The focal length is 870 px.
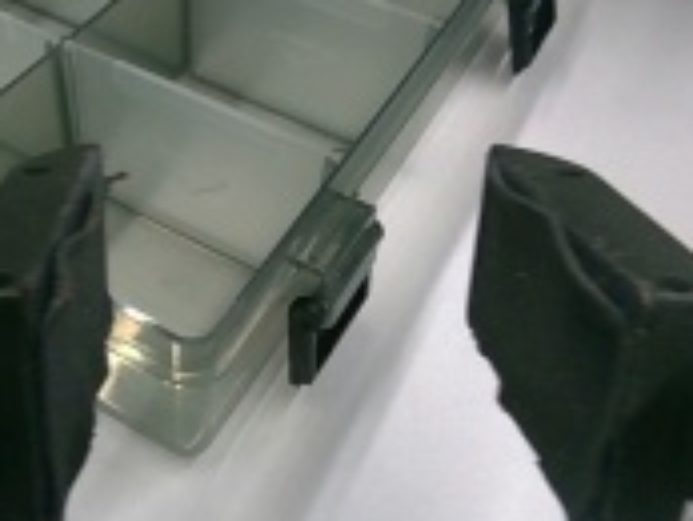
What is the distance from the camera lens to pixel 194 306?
0.603 ft

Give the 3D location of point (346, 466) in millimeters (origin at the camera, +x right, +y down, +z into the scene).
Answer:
(-1, 39, 167)

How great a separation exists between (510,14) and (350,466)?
139mm

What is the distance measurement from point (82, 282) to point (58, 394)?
0.01 metres

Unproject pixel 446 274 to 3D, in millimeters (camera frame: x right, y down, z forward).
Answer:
(22, 3, 203)

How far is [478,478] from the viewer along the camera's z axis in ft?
0.56

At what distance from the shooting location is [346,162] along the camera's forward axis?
0.517ft

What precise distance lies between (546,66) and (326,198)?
13.2cm

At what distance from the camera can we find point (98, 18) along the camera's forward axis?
180mm

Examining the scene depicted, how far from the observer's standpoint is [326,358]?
0.570 ft

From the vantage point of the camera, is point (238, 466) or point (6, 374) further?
point (238, 466)

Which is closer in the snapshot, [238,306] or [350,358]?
[238,306]

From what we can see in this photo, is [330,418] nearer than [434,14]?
Yes

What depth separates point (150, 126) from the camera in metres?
0.17

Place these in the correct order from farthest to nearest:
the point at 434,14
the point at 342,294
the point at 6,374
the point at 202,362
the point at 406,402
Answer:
the point at 434,14 → the point at 406,402 → the point at 342,294 → the point at 202,362 → the point at 6,374

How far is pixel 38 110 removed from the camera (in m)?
0.17

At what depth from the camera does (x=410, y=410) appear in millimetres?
178

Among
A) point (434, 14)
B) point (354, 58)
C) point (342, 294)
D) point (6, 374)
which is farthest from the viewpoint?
point (434, 14)

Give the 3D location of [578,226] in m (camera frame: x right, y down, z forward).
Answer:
(0.023, -0.003, 0.092)

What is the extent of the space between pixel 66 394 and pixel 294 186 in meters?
0.09

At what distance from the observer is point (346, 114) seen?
0.22 m

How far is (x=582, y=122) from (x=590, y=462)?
17.2 centimetres

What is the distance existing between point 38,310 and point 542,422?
5.5 cm
